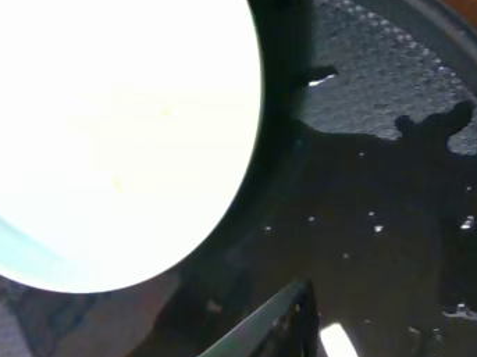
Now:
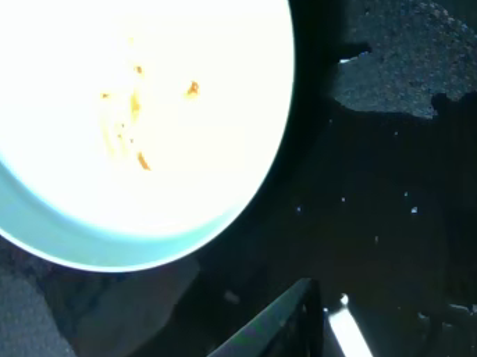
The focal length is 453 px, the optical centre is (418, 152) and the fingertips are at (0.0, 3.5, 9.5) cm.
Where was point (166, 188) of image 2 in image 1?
[142, 208]
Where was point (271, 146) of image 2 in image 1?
[242, 162]
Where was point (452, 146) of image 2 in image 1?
[416, 166]
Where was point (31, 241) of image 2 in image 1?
[4, 263]
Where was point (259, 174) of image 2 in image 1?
[229, 194]
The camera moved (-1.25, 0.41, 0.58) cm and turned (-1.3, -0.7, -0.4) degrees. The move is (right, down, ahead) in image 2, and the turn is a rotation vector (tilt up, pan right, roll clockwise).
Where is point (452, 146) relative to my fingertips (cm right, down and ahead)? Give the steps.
In image 1: (416, 166)
Lens distortion: small
Corrected for the turn = (416, 166) rotated by (1.3, 0.7, 0.4) degrees = (421, 156)
Shift in x = 421 − 452 = -31 px
Pixels from centre = 421 − 418 = 3 px
Depth = (focal length × move right − pixels from centre × move ahead) ÷ shift = (453 × (-1.25) − 3 × 0.58) ÷ (-31) = (-566.25 − 1.74) ÷ (-31) = -567.99 ÷ (-31) = 18.3 cm
Right of the camera = (x − centre x) × depth ÷ focal length = (452 − 418) × 18.3 ÷ 453 = 1.4 cm
Down from the camera = (y − centre y) × depth ÷ focal length = (146 − 152) × 18.3 ÷ 453 = -0.2 cm
Offset = (right, down, depth) − fingertips = (1.4, -0.2, 18.3) − (0.0, 3.5, 9.5) = (1.4, -3.7, 8.8) cm
Would the fingertips close on that exact spot? no
